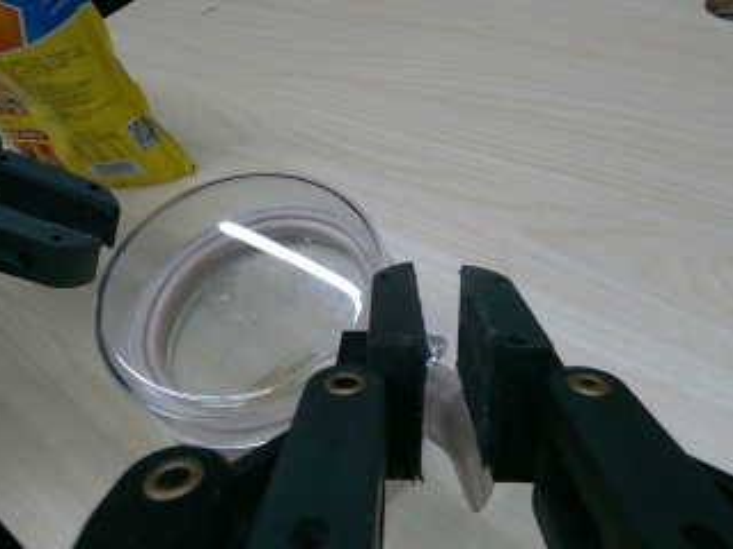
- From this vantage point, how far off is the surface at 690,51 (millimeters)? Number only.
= 332
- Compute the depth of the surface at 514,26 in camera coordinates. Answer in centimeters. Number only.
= 38.7
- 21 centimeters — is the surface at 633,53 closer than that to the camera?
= no
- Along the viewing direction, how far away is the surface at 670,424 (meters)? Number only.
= 0.191
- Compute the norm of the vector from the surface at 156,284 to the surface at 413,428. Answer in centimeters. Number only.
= 8.3
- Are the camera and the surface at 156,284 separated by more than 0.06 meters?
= yes
